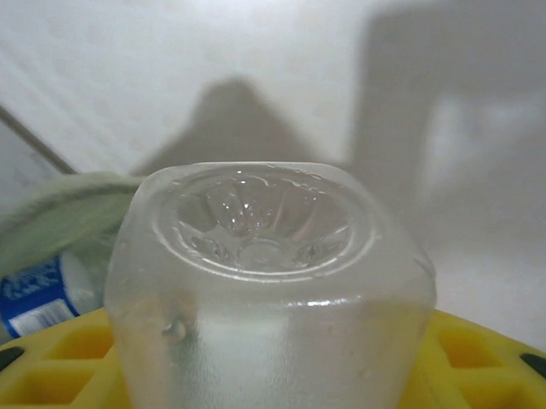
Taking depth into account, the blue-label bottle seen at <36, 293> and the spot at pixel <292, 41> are 33.9 centimeters apart.
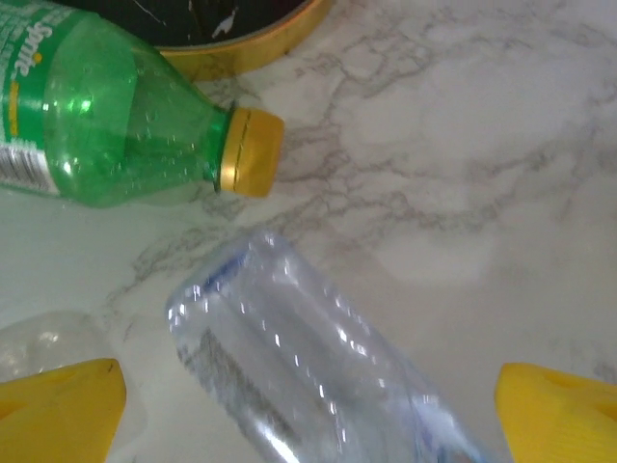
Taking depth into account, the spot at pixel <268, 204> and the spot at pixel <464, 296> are 9.4 centimeters apart.
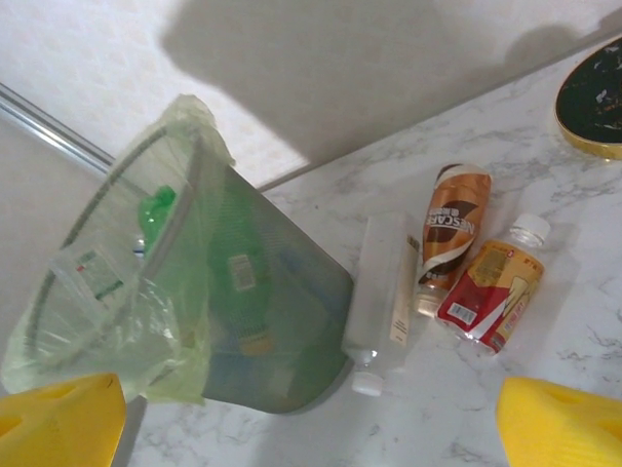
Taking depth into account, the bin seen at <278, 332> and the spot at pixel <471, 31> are 43.7 centimeters apart.
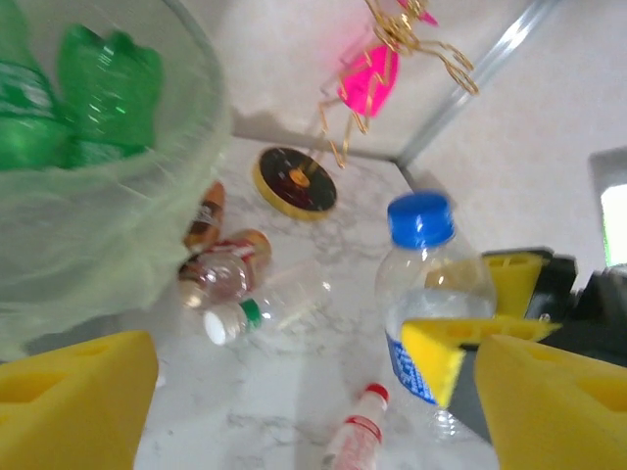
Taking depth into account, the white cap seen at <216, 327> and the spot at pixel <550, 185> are 65.5 centimeters apart.
